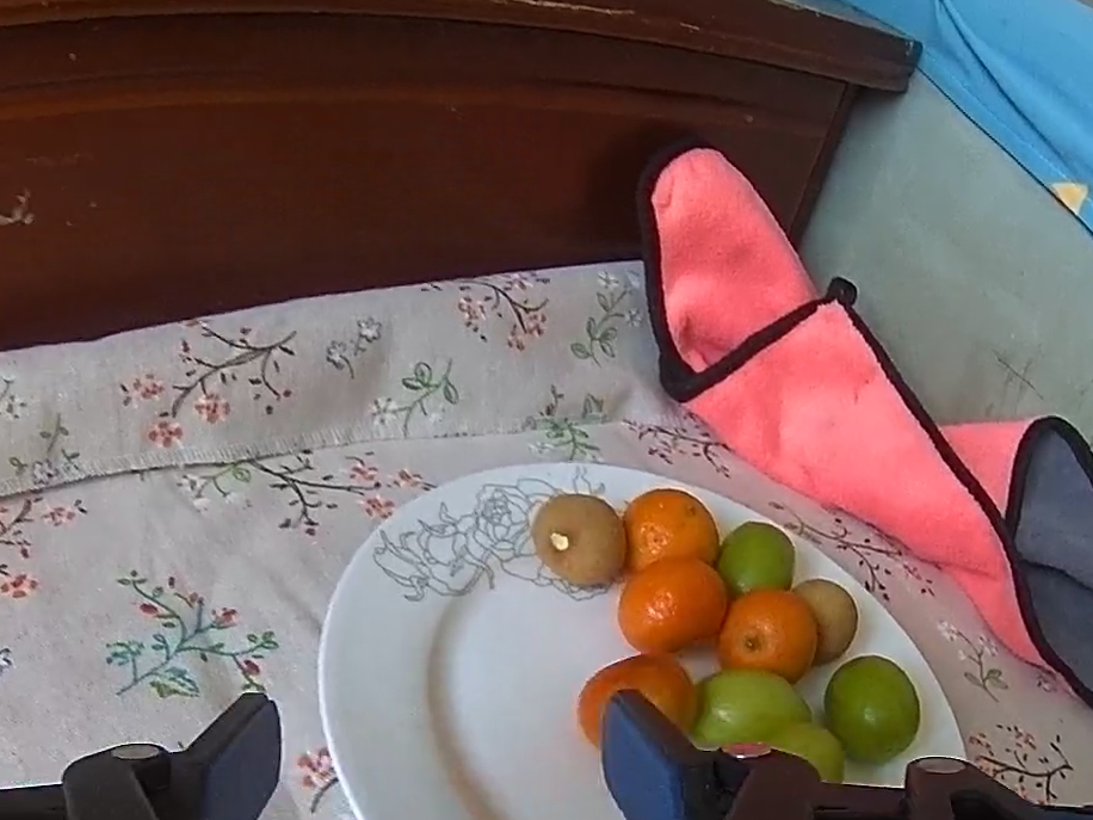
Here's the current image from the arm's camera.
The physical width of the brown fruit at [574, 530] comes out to 1.1 in.
